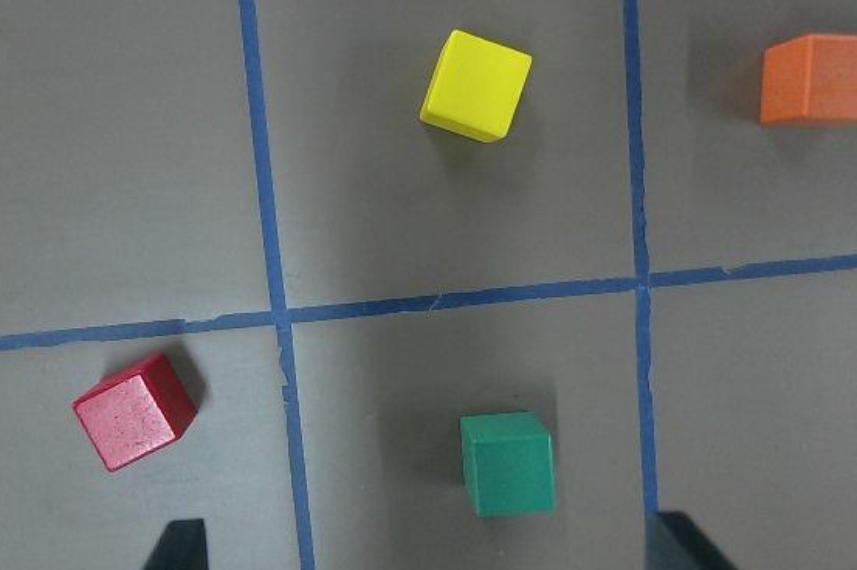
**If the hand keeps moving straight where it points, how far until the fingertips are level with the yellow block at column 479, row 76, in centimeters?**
26.6 centimeters

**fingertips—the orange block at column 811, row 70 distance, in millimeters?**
400 millimeters

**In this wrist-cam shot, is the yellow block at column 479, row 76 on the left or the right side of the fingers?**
Right

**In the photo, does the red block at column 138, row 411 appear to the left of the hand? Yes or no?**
Yes

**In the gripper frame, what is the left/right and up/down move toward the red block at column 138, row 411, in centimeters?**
14.8 centimeters left, 5.3 centimeters down

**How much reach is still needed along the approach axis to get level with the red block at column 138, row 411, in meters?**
0.264 meters

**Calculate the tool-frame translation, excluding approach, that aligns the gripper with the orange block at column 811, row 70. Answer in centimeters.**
24.9 centimeters right, 14.9 centimeters up

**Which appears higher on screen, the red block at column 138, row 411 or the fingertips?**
The red block at column 138, row 411

